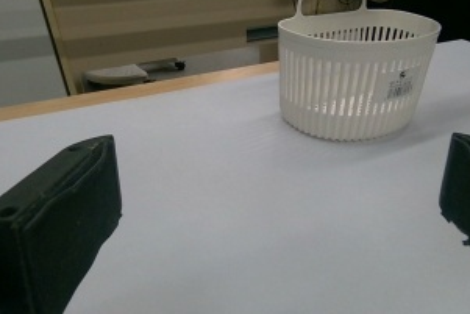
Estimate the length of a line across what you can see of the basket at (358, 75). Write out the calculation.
Physical span ≈ 14.4 cm
Opposite edges: (279, 32), (425, 78)
Span in the image = √((425 - 279)² + (78 - 32)²) = 153 px
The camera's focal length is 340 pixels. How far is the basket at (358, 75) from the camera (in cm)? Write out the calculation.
Distance from the camera = focal length × physical span / span in the image = 340 × 14.4 / 153 = 32.0 cm
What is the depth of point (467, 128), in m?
0.351
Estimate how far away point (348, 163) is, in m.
0.303
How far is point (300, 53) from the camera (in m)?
0.309
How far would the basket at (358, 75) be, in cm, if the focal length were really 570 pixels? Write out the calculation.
Distance from the camera = focal length × physical span / span in the image = 570 × 14.4 / 153 = 53.6 cm
